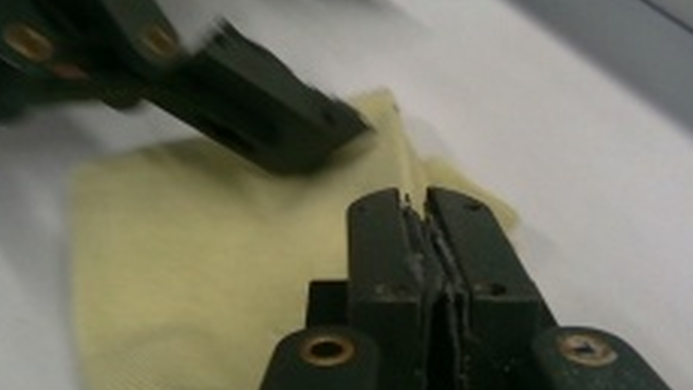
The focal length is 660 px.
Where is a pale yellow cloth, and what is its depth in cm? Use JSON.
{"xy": [207, 237], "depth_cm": 15.5}
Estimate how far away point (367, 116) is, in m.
0.173
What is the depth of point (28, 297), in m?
0.155
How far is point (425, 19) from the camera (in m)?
0.196
